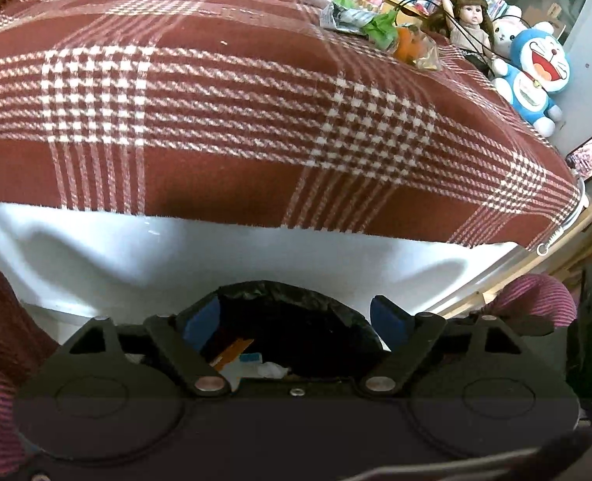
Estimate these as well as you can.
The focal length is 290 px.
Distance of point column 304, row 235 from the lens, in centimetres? 35.9 centimetres
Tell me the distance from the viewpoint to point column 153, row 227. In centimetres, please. 32.4 centimetres
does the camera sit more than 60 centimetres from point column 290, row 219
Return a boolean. false
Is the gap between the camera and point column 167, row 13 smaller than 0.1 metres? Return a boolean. false
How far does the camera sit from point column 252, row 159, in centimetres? 20.1 centimetres
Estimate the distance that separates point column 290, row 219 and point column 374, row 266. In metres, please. 0.235 metres
